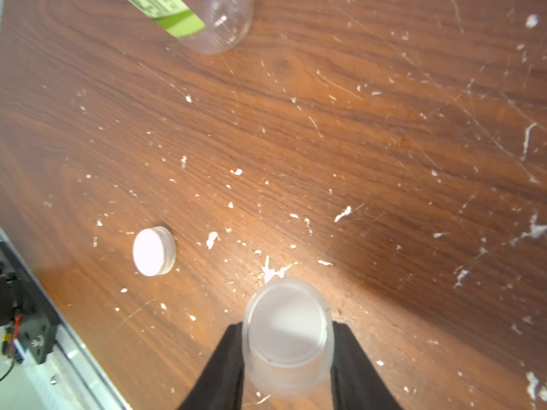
Question: If crop_x is updated from the white bottle cap at pixel [288, 335]'s center x to the yellow-green label at pixel [171, 13]'s center x, does the crop move toward the left or right?
Answer: left

Question: In pixel coordinates, is x of the yellow-green label at pixel [171, 13] minus x of the white bottle cap at pixel [288, 335] negative or positive?
Answer: negative

Question: Suppose you skip the white bottle cap at pixel [288, 335] except when it is farther from the camera than the yellow-green label at pixel [171, 13]. Do you skip the white bottle cap at pixel [288, 335]?
Answer: yes

Question: Which of the white bottle cap at pixel [288, 335] or the yellow-green label at pixel [171, 13] could a straight wire from the camera reach using the shorter length?
Answer: the white bottle cap

